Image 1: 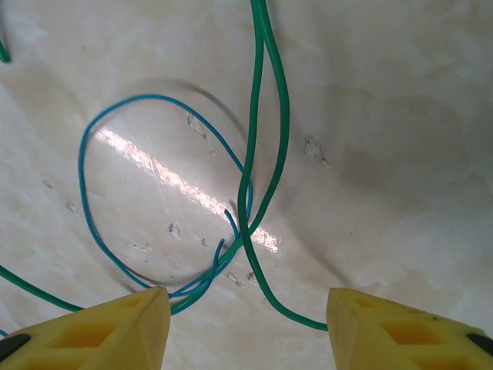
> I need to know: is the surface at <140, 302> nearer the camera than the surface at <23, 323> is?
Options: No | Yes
Yes
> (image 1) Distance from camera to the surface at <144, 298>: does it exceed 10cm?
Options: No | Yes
No
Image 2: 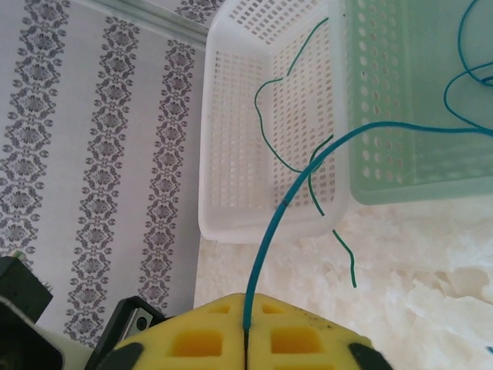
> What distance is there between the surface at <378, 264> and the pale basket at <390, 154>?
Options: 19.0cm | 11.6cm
11.6cm
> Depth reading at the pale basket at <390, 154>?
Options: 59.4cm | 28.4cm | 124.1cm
28.4cm
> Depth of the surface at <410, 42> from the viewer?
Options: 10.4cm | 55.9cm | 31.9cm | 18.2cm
31.9cm
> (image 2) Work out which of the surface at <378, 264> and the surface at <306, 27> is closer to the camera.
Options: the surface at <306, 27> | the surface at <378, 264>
the surface at <378, 264>
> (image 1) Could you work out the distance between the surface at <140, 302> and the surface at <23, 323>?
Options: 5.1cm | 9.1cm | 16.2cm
16.2cm
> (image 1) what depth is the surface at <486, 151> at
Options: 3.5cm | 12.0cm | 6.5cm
12.0cm
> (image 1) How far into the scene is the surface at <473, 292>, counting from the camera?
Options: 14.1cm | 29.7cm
14.1cm
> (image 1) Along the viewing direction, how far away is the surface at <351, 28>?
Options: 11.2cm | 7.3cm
11.2cm
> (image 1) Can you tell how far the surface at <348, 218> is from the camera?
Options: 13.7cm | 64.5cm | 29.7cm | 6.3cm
13.7cm
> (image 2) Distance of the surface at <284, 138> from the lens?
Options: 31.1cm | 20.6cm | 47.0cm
47.0cm
